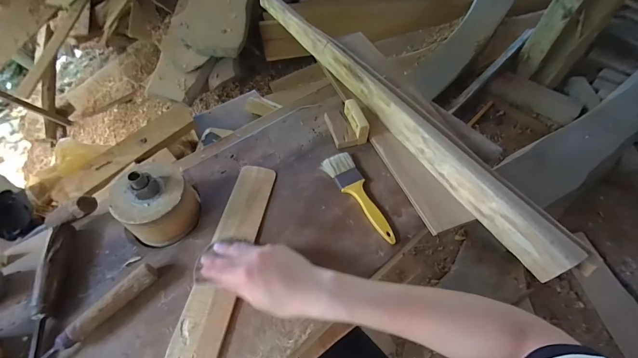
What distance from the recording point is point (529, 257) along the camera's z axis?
16.63 inches

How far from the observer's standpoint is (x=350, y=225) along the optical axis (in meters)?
0.48

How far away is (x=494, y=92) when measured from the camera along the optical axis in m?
1.76

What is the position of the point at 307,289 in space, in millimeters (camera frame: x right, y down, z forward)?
(-14, 129, 360)

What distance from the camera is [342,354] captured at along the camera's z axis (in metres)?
0.54

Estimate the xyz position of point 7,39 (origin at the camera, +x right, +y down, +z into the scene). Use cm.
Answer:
(-139.8, -62.8, 138.7)

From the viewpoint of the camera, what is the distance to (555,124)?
5.145ft

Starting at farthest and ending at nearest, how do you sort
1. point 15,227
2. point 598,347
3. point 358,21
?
1. point 358,21
2. point 598,347
3. point 15,227

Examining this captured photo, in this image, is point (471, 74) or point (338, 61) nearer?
point (338, 61)

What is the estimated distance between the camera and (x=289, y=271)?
0.37 meters

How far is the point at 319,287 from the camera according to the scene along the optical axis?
36.2 centimetres

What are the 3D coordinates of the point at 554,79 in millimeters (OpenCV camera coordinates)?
(1354, -575, 1777)

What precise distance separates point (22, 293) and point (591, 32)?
2.33 meters

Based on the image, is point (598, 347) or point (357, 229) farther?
point (598, 347)

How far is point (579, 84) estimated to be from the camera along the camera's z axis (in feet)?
5.27

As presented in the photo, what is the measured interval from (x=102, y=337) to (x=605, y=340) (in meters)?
1.41

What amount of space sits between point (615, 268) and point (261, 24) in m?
1.95

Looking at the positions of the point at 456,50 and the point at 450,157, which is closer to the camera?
the point at 450,157

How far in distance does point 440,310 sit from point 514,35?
2.15 metres

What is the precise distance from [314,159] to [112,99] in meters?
1.67

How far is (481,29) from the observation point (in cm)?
187.8

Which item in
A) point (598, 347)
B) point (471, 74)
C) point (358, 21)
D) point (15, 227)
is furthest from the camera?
point (358, 21)

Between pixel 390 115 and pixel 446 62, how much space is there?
1411 mm
